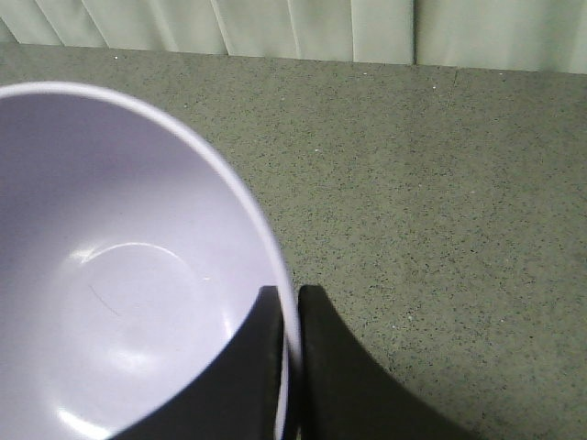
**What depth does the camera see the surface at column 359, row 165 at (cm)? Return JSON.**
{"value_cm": 58.5}

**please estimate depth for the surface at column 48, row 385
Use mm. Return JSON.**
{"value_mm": 157}

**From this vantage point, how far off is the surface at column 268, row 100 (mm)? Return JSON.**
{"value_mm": 706}

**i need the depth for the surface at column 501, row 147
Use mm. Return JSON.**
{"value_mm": 562}

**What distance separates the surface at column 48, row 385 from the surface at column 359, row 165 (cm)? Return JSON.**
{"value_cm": 47.4}

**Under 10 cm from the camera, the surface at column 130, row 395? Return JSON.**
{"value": false}

